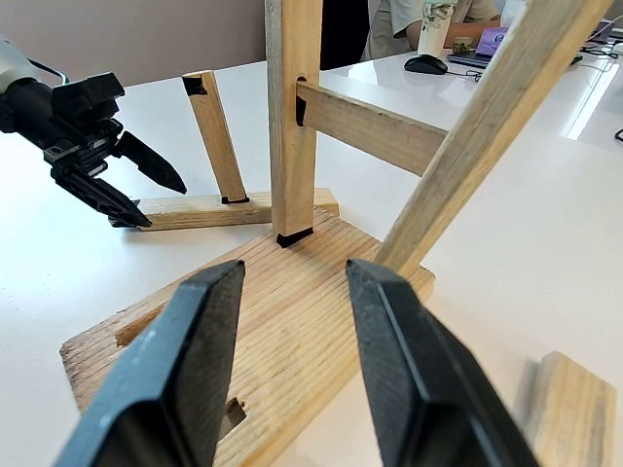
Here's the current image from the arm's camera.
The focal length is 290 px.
Question: I want the depth gap: how far behind the spot at pixel (420, 138) is the spot at pixel (350, 209)?
Options: 128.0cm | 34.4cm | 17.8cm | 66.4cm
Answer: 17.8cm

Question: What's the distance to the spot at pixel (294, 310) from the camera position?
Options: 20.0cm | 33.1cm | 7.3cm | 12.1cm
Answer: 20.0cm

Question: From where this photo was taken, how far away is the spot at pixel (91, 132)?
Options: 49.6cm | 35.0cm | 17.4cm | 24.7cm
Answer: 24.7cm

